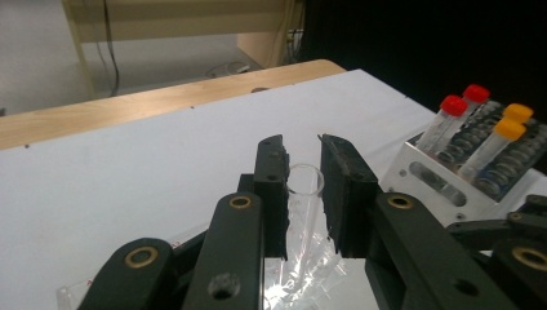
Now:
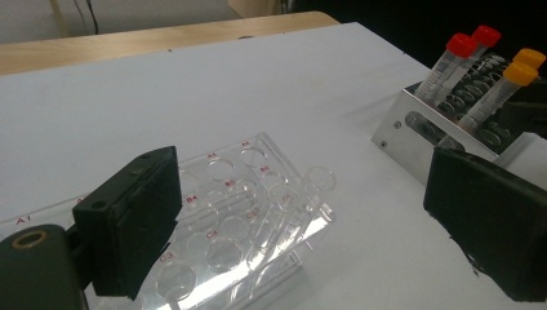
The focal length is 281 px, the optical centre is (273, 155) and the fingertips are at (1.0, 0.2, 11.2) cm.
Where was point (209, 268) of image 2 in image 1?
out of view
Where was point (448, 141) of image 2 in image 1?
[450, 188]
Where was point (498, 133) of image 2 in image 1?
[497, 181]
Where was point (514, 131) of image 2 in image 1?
[512, 177]
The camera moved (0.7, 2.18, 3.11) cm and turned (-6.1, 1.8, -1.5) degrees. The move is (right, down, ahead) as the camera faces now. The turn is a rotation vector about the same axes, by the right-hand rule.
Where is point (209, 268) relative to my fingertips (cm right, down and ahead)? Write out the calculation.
Same point in image 1: out of view, so can't triangulate
Depth ~ 13.3 cm
Right of the camera = (x - centre x) * depth / focal length = (209 - 273) * 13.3 / 281 = -3.0 cm
Down from the camera = (y - centre y) * depth / focal length = (268 - 155) * 13.3 / 281 = 5.3 cm
Offset = (right, down, depth) - fingertips = (-3.0, 5.3, 13.3) - (1.0, 0.2, 11.2) = (-4.0, 5.1, 2.1) cm
Between the fingers? no
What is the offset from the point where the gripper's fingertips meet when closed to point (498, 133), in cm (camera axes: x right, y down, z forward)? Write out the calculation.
Same point in image 1: (497, 181)
Lens distortion: small
With the camera's turn undone = (497, 181) rotated by (6.1, -1.8, 1.5) degrees = (481, 156)
Shift in y = 156 - 133 = 23 px
Pixels from centre = 156 - 155 = 1 px
Depth = (focal length * move down - pixels from centre * move ahead) / shift = (281 * 2.18 - 1 * 3.11) / 23 = (612.58 - 3.11) / 23 = 609.47 / 23 = 26.5 cm
Right of the camera ~ 21.5 cm
Down from the camera ~ -2.0 cm
Offset = (right, down, depth) - fingertips = (21.5, -2.0, 26.5) - (1.0, 0.2, 11.2) = (20.5, -2.2, 15.3) cm
Between the fingers? no
